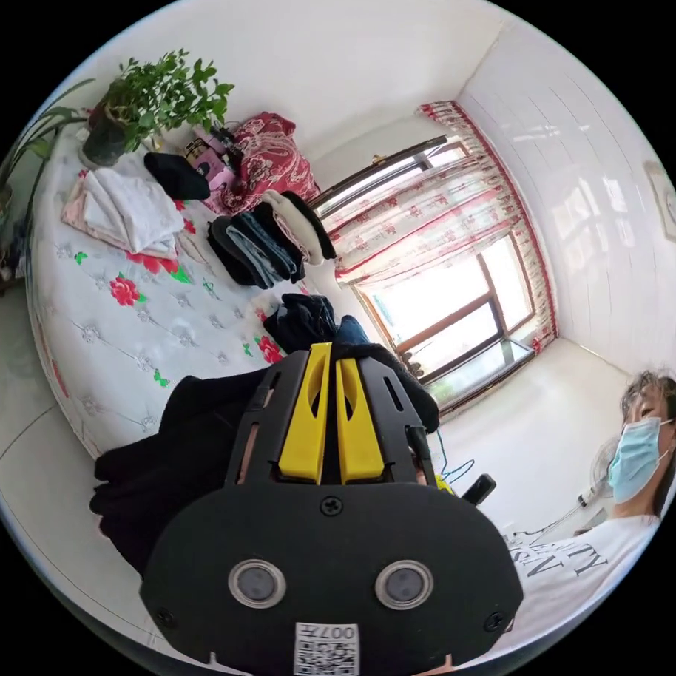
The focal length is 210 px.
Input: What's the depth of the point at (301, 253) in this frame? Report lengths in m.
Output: around 0.857m
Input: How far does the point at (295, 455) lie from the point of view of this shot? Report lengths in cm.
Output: around 6.3cm
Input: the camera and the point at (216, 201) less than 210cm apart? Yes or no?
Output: yes
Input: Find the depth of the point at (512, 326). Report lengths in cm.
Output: around 240.0cm
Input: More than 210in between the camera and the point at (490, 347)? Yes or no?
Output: no
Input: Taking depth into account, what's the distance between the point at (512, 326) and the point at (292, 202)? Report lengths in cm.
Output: around 322.8cm
